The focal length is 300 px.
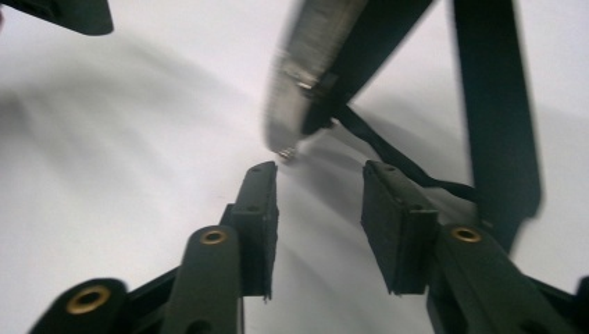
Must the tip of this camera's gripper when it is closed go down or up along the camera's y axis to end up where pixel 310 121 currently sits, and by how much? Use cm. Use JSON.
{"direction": "up", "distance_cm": 2.6}

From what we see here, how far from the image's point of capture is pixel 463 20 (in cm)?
9.6

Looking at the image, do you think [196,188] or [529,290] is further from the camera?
[196,188]

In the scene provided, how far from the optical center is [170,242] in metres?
0.152

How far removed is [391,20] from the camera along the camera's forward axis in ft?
0.317

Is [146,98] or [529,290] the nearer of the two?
[529,290]

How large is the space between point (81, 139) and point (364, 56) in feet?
0.639

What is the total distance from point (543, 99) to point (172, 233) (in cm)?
24.5

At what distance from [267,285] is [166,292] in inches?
0.94

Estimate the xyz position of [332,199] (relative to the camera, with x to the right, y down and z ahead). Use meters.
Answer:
(0.021, 0.018, 0.161)

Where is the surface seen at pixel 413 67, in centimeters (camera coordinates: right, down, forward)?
(9.1, -7.5, 22.9)

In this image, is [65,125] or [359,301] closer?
[359,301]

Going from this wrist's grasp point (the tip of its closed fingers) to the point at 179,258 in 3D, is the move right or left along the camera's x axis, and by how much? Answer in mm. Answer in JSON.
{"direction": "left", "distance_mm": 64}

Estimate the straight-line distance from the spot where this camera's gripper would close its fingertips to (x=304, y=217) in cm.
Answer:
4.8

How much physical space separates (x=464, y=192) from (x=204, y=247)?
0.475ft

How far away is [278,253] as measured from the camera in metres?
0.145

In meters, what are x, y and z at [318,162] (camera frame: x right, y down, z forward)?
(0.015, -0.003, 0.178)

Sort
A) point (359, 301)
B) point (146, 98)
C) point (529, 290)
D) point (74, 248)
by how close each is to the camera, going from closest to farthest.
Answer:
point (529, 290) → point (359, 301) → point (74, 248) → point (146, 98)

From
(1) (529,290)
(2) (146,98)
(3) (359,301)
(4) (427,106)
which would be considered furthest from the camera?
(2) (146,98)

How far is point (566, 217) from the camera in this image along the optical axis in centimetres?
14.7

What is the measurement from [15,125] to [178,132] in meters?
0.122

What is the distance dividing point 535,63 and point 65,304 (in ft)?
0.967

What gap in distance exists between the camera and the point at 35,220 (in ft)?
0.538

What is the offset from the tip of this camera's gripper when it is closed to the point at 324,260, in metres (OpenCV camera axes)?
(0.005, 0.037, 0.029)

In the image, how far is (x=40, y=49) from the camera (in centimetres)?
27.8

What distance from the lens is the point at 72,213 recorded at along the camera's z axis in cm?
16.6

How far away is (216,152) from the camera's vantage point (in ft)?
0.616
